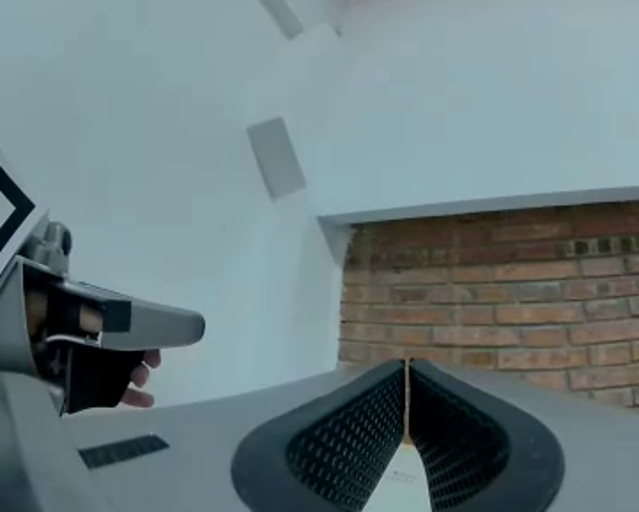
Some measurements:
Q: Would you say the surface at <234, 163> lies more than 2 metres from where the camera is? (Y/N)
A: N
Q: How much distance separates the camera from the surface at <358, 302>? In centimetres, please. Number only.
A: 82.1
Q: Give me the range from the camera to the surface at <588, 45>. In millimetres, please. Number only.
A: 391
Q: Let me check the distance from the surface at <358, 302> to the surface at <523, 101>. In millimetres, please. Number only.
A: 765
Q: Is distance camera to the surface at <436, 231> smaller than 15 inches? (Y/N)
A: N
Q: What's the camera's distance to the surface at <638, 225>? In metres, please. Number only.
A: 0.367
